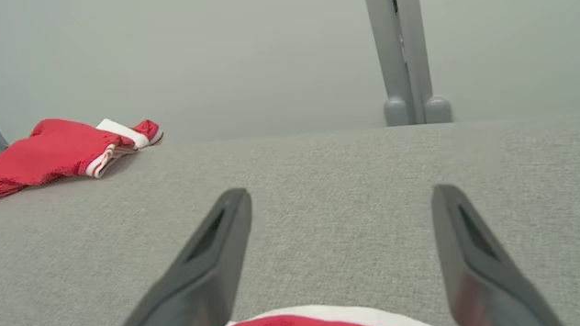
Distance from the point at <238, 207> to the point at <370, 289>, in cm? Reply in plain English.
The distance of the point at <370, 289> from the point at <238, 207> is about 18.9 cm.
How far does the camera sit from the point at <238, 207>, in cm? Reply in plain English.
The z-distance from the camera to the point at <238, 207> is 10.3 cm.
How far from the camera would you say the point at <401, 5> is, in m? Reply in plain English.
From where the picture was taken, the point at <401, 5> is about 0.637 m away.
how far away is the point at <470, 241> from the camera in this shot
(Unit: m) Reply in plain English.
The range from the camera to the point at <470, 241> is 0.087 m.
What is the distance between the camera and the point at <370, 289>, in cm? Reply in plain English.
The range from the camera to the point at <370, 289> is 26.9 cm.
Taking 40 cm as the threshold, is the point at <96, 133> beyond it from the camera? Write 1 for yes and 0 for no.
1
